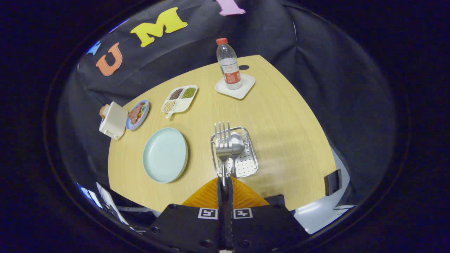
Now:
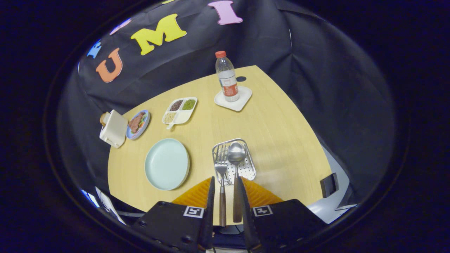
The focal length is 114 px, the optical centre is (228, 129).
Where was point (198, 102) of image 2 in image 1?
[198, 90]
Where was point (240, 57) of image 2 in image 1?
[243, 48]
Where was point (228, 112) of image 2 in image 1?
[229, 100]
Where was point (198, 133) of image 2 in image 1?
[198, 122]
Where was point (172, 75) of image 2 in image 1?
[173, 65]
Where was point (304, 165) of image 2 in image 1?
[309, 159]
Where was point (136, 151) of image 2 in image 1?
[135, 142]
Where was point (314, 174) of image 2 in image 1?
[318, 170]
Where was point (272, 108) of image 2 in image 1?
[276, 97]
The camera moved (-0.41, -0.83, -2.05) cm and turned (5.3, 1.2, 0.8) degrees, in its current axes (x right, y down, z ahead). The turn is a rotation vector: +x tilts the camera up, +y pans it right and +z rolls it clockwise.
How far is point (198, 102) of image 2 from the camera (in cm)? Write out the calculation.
Match in image 1: (198, 90)
Lens distortion: too large to triangulate
Depth ≈ 49.5 cm
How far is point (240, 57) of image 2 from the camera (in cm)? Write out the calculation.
Match in image 1: (243, 48)
Lens distortion: too large to triangulate
Depth ≈ 65.6 cm
